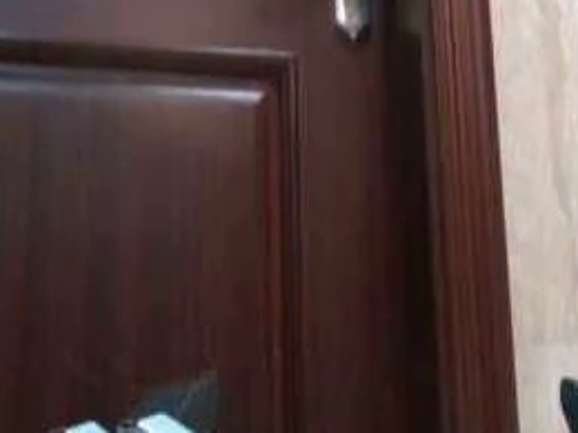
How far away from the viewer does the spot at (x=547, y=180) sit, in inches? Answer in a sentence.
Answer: From the viewpoint of this photo, the spot at (x=547, y=180) is 29.2 inches away.
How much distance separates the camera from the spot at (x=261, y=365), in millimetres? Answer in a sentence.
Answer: In camera coordinates, the spot at (x=261, y=365) has a depth of 750 millimetres.
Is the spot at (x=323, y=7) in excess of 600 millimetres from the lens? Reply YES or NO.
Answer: YES
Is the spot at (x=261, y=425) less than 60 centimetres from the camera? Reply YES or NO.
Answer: NO
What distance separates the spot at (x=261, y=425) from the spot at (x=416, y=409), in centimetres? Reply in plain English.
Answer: Straight-line distance, the spot at (x=261, y=425) to the spot at (x=416, y=409): 15.7 centimetres.
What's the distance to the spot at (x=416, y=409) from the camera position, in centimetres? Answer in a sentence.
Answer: The distance between the lens and the spot at (x=416, y=409) is 73.7 centimetres.
